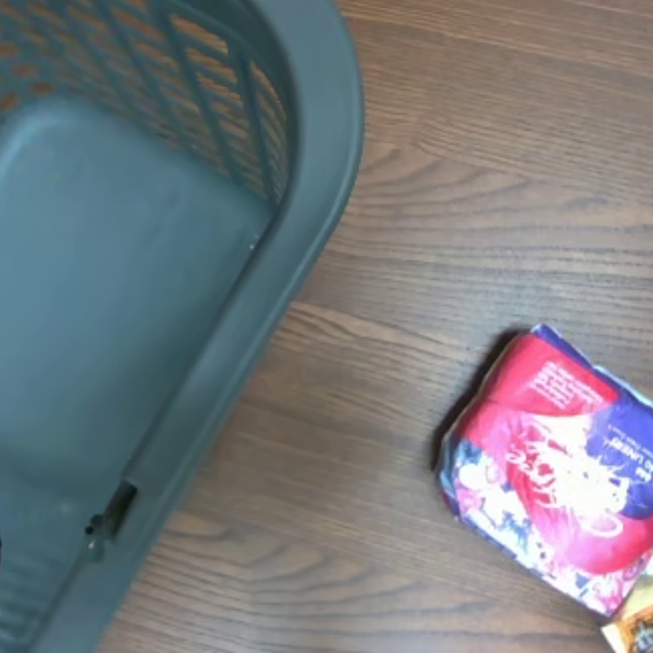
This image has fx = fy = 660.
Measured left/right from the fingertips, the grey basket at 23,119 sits 21.1 centimeters to the left.
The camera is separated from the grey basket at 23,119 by 45.2 centimeters.
